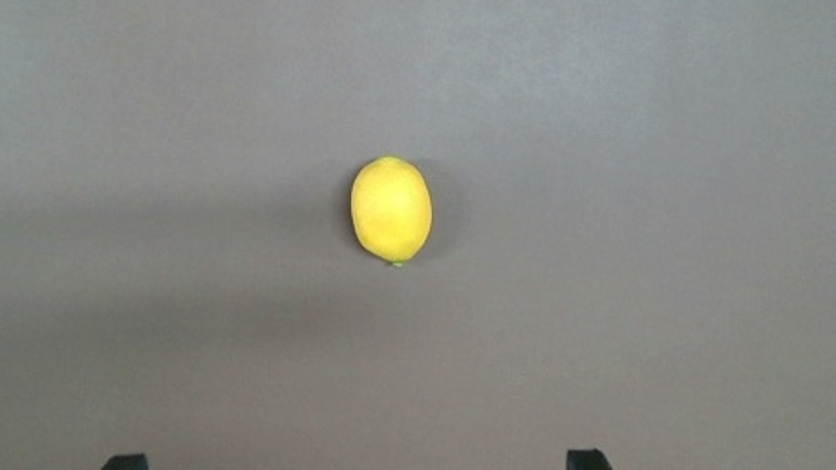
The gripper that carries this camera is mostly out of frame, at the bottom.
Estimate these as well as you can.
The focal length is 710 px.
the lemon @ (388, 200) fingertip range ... 14.8 in
